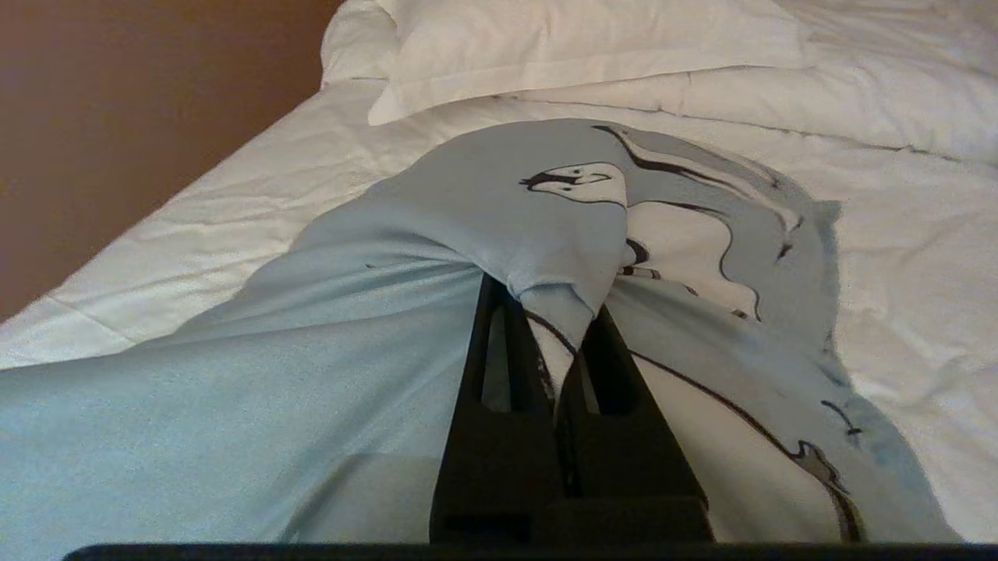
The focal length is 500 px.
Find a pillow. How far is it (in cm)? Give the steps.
Location: (483, 47)
Opposite edges: (396, 62), (802, 62)
Apparent span = 802 - 396 = 406 px
Physical span ≈ 70.3 cm
Depth = focal length × physical span / apparent span = 500 × 70.3 / 406 = 86.6 cm
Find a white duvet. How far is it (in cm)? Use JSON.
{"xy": [916, 227], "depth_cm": 73.0}
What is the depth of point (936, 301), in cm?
63.9
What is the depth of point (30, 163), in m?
1.325
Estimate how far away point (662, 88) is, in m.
0.930
